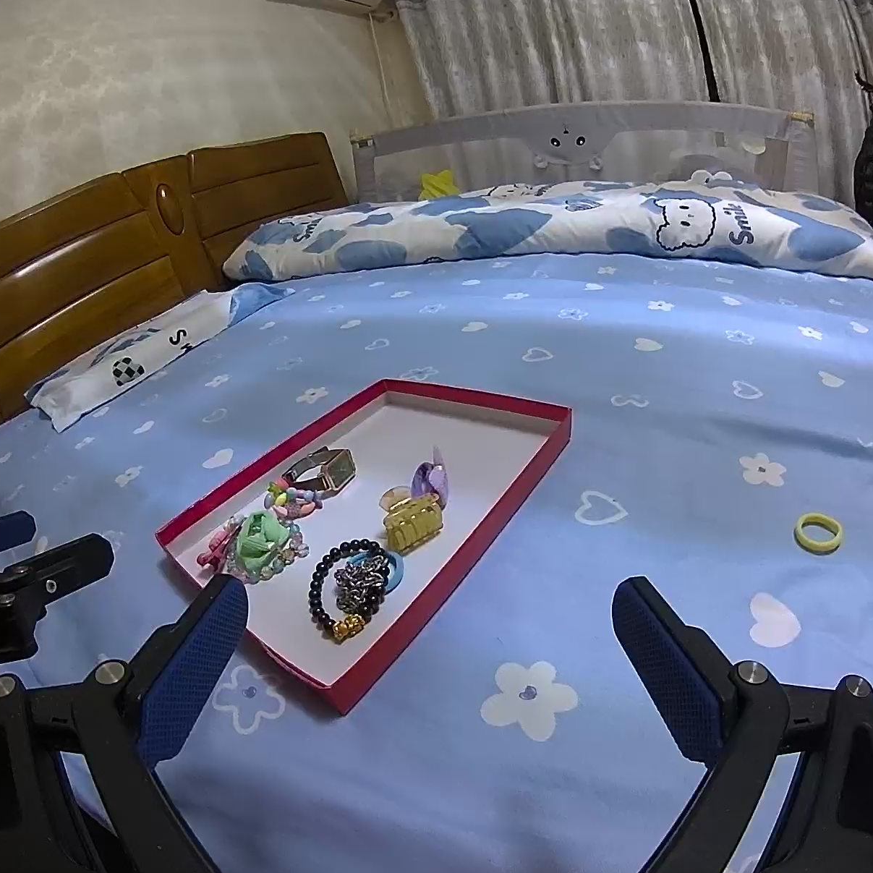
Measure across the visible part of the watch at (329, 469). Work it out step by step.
Real size ≈ 5.4 cm
Edges: (296, 488), (352, 457)
Apparent size = sqrt((352 - 296)^2 + (488 - 457)^2) = 64 px
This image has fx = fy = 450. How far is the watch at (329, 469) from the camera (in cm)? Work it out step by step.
Distance from the camera = focal length * real size / apparent size = 450 * 5.4 / 64 = 38.0 cm
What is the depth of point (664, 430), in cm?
34.3
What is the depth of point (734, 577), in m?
0.21
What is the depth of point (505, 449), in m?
0.37
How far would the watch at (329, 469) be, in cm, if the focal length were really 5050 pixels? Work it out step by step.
Distance from the camera = focal length * real size / apparent size = 5050 * 5.4 / 64 = 426.1 cm
